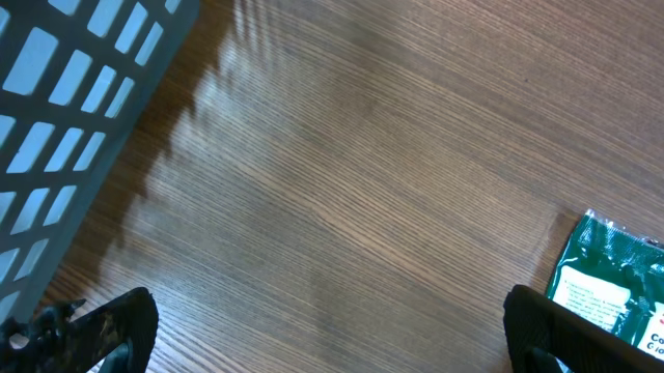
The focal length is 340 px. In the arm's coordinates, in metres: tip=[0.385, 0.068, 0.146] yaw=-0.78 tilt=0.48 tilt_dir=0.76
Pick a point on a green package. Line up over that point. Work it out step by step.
Green package: at (607, 279)
Going straight down, the gripper lands at: (327, 236)
Error right in the image: about 0.212 m
Error up in the image: about -0.031 m
Image right, in the arm's axes = (cos(yaw), sin(yaw)) = (cos(-0.78), sin(-0.78)) = (0.711, -0.703)
Image up, in the arm's axes = (-sin(yaw), cos(yaw)) = (0.703, 0.711)
Move = error right * image right + error up * image up = 0.212 * (0.711, -0.703) + (-0.031) * (0.703, 0.711) = (0.129, -0.171) m
Target = tip + move = (0.385, 0.068) + (0.129, -0.171) = (0.514, -0.103) m
Length of the move = sqrt(0.129^2 + (-0.171)^2) = 0.214 m
Lined up before the move (within 0.02 m)? 0.214 >= 0.02, so no
